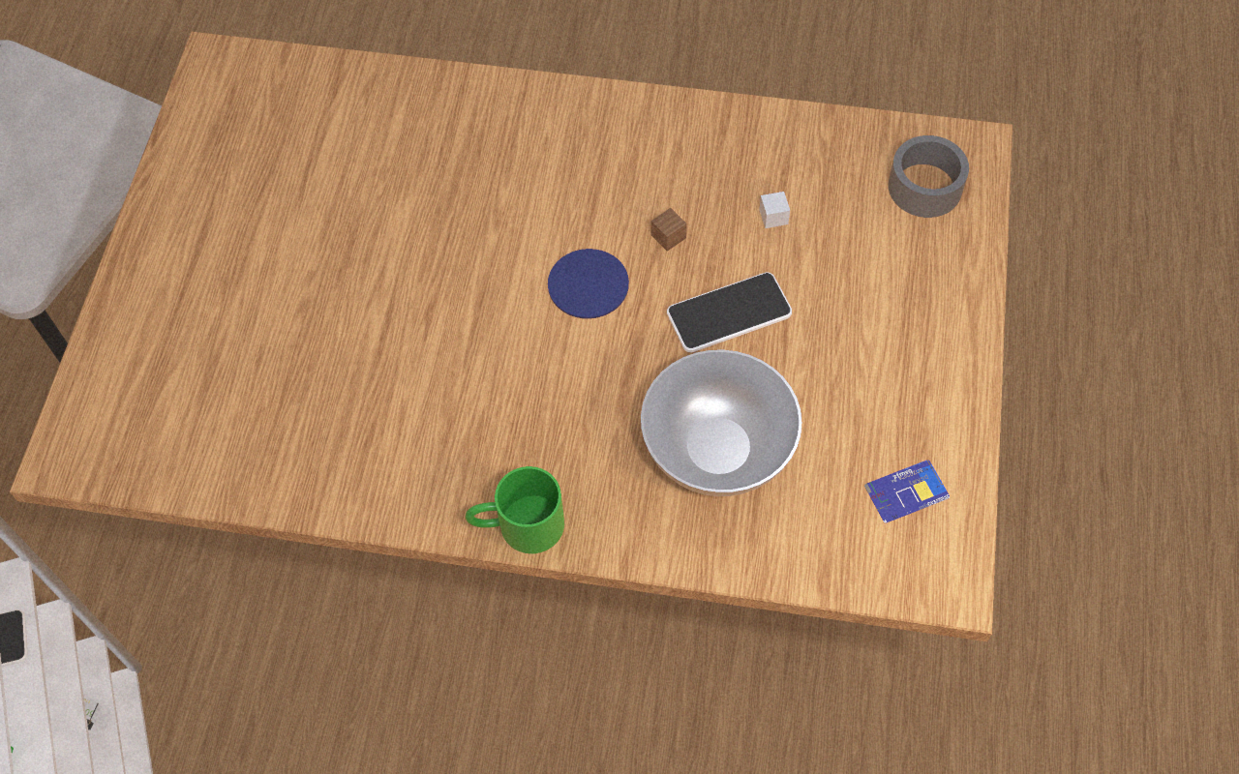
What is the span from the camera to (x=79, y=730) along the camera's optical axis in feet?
6.799

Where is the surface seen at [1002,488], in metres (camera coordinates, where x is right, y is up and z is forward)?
(0.675, -0.178, 2.593)

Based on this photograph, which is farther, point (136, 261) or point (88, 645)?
point (88, 645)

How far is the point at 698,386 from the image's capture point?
5.783ft

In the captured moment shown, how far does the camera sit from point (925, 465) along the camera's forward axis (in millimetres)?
1736

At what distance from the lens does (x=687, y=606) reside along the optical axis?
8.193 feet

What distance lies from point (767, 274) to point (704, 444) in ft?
0.830

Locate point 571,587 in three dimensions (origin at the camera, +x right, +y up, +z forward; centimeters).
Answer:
(-8.2, -34.3, 251.7)

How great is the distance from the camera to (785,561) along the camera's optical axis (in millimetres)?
1682

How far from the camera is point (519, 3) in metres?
3.163

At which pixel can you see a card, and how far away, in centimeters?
[906, 491], 172.1 centimeters

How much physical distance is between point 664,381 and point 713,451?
102mm

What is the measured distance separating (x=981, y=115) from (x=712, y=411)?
4.898 ft

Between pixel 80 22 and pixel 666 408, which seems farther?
pixel 80 22

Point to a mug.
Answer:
(525,510)

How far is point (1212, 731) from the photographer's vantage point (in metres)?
2.379

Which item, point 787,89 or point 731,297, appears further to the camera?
point 787,89

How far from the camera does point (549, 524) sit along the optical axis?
5.380 feet

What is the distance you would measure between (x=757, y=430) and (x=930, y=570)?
0.259 metres
